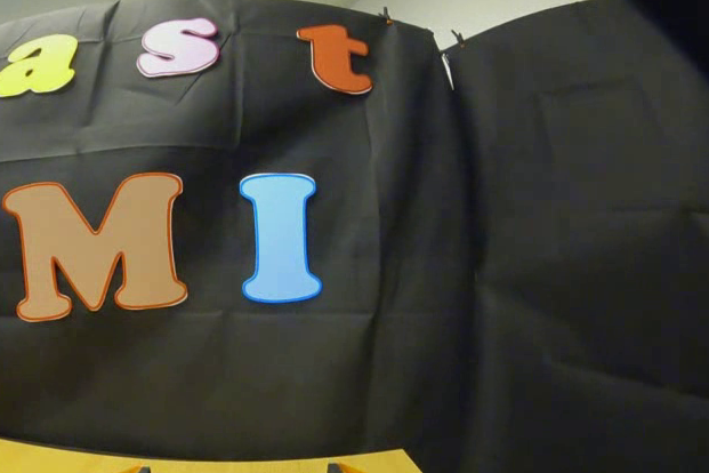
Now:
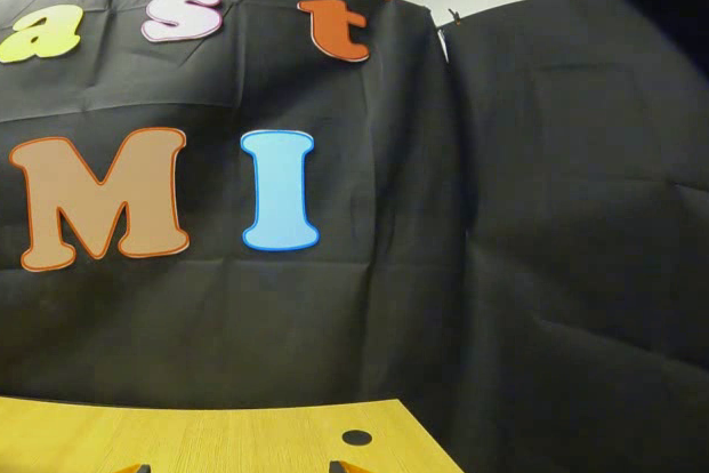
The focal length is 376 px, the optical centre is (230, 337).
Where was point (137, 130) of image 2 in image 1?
[132, 175]
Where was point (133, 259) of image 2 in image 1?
[130, 311]
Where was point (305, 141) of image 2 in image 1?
[307, 184]
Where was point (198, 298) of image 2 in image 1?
[196, 351]
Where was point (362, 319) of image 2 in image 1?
[366, 369]
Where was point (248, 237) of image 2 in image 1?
[248, 288]
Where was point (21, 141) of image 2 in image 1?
[15, 185]
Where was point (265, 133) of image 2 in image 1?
[265, 176]
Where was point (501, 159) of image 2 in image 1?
[510, 194]
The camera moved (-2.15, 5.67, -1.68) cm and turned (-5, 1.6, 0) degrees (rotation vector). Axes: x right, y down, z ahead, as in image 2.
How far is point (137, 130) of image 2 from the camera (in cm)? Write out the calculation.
Match in image 1: (132, 175)
Lens distortion: too large to triangulate
Depth by eye ~ 64.2 cm
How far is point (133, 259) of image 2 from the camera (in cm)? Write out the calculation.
Match in image 1: (130, 311)
Lens distortion: too large to triangulate
Depth by eye ~ 72.2 cm
